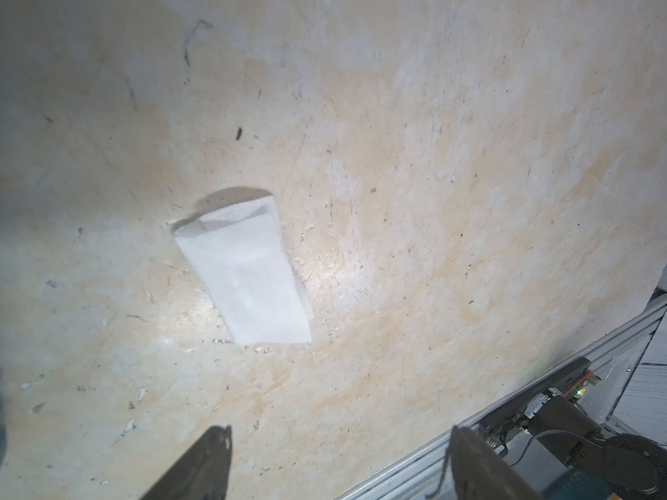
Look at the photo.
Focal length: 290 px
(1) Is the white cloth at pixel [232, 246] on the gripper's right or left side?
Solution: left
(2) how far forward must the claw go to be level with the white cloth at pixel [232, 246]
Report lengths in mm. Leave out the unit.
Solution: 65
